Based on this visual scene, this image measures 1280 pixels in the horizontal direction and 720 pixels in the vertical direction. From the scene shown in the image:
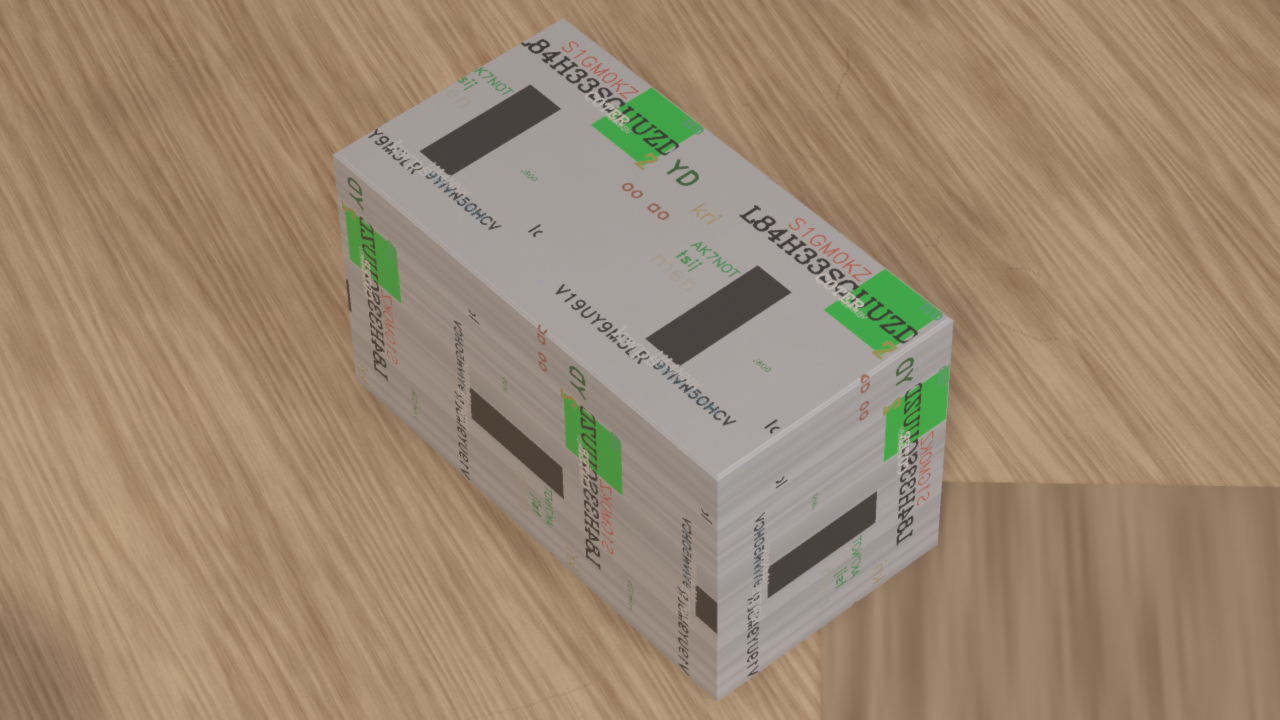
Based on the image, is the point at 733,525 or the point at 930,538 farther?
the point at 930,538

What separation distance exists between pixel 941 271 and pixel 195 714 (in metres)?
0.21

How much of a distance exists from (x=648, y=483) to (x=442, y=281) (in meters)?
0.07

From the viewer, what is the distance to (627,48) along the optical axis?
3.079ft

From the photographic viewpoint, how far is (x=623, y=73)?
2.696ft

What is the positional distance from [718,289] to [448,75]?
0.18 meters

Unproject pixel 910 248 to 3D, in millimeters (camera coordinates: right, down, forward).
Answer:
(65, -27, 889)

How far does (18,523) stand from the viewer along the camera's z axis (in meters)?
0.83

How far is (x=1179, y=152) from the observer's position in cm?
91.0

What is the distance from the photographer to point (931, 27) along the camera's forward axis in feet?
3.09

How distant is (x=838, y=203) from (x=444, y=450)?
0.12 metres

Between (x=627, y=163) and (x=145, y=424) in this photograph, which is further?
(x=145, y=424)

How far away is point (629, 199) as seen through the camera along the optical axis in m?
0.80

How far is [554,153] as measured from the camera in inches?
31.69

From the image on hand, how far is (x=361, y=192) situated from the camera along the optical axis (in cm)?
80.5

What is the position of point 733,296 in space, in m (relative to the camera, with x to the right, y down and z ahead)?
(0.020, -0.013, 0.775)
